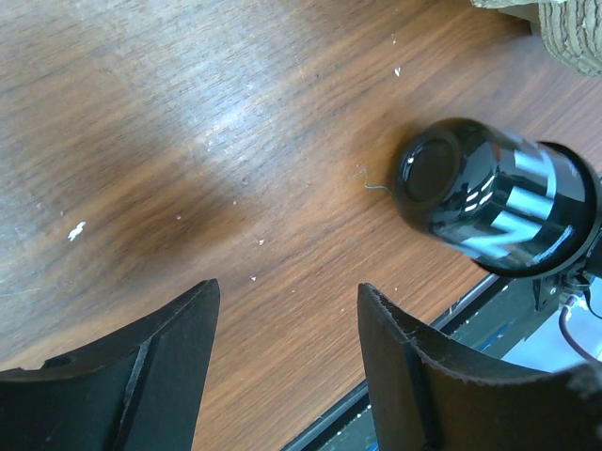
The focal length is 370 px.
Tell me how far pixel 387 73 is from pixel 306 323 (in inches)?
6.19

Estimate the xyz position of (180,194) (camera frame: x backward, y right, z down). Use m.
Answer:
(-0.163, -0.056, -0.015)

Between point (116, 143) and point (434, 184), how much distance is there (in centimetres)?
15.0

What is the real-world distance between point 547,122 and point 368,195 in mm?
187

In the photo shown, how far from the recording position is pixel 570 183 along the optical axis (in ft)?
0.627

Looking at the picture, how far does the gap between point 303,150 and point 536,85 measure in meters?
0.201

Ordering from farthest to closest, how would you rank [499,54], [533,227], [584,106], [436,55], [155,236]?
[584,106]
[499,54]
[436,55]
[533,227]
[155,236]

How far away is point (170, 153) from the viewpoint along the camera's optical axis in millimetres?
154

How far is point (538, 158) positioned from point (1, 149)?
233mm

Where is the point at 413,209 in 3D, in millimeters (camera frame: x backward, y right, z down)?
(-203, 59, -11)

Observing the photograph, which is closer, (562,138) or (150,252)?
(150,252)

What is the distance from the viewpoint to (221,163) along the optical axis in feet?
0.548

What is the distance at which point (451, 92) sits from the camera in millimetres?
226

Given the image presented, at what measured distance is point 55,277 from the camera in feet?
0.489

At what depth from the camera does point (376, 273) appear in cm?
25.6

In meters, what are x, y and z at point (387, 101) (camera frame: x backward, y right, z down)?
(-0.202, 0.044, -0.070)

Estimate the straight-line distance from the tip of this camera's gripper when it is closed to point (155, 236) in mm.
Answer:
65

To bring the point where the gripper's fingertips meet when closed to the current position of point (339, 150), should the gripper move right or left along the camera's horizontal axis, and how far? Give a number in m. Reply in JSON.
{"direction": "right", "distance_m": 0.025}

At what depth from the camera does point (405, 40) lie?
193 mm

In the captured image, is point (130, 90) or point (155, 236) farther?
point (155, 236)

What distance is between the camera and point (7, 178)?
12.9 centimetres

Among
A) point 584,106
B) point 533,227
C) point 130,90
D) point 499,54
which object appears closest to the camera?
point 130,90

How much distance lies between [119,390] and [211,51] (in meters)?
0.128

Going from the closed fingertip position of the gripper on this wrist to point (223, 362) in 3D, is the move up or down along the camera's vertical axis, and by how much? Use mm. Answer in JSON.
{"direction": "down", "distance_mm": 54}

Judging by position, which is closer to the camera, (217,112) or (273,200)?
(217,112)

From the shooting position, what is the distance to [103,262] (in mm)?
157

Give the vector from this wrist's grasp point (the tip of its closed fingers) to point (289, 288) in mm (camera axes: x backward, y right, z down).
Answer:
(-70, -2, 12)
